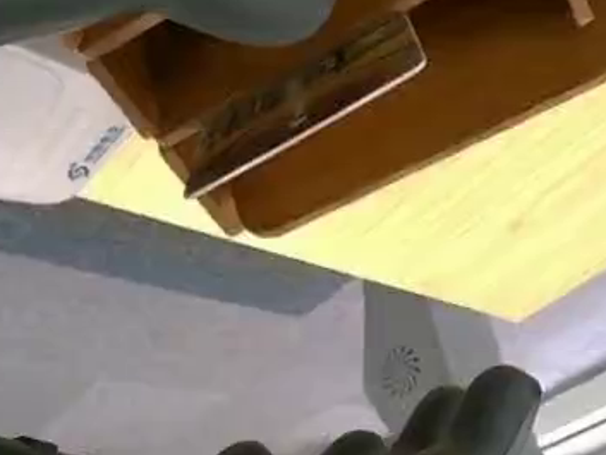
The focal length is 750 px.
Estimate the distance from the camera to pixel x=0, y=263. In centimetres, please.
=> ~160.2 cm
Let me know the depth of the card at x=303, y=97. In centimetres, please.
=> ~16.5 cm
Pixel x=557, y=146: less than 20 cm from camera?
=> no
I'd like the distance from the camera to pixel x=503, y=282. In centimetres, please.
=> ~55.9 cm
depth of pixel x=376, y=42
In centimetres, please.
=> ~16.4 cm
Estimate the real-world distance between pixel x=553, y=402 and the card at x=303, y=97. In centimetres, please.
=> ~298.4 cm
What distance separates pixel x=330, y=91 from the camera? In centimetres, please.
=> ~15.9 cm
